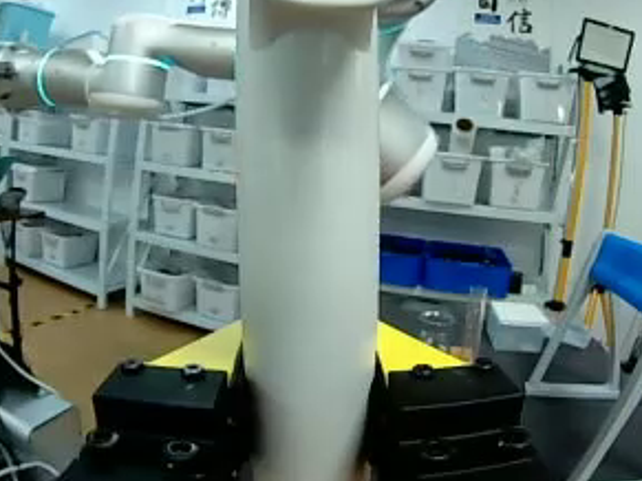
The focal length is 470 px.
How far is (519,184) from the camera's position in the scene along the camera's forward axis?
2027mm

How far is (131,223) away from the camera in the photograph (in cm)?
265.1

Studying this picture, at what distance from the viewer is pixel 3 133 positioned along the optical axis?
9.708ft

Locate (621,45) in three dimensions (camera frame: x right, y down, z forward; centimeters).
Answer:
(135.5, -79.9, 162.4)

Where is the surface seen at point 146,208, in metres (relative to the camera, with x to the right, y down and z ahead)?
(-1.158, -0.187, 2.950)

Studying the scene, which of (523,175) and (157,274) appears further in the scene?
(157,274)

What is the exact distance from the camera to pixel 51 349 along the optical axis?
204.2 centimetres

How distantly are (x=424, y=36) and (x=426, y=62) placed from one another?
503 mm

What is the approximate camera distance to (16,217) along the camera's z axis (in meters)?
1.524

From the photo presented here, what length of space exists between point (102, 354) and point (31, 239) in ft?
4.702

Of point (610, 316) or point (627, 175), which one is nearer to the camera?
point (610, 316)

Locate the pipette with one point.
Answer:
(307, 195)

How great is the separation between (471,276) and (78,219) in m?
2.407

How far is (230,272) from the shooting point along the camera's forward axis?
9.288 feet

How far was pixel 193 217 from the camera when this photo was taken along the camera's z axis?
257.2 cm

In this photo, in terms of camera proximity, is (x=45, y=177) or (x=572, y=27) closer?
(x=572, y=27)

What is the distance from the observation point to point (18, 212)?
5.131ft

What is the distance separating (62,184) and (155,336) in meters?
1.558
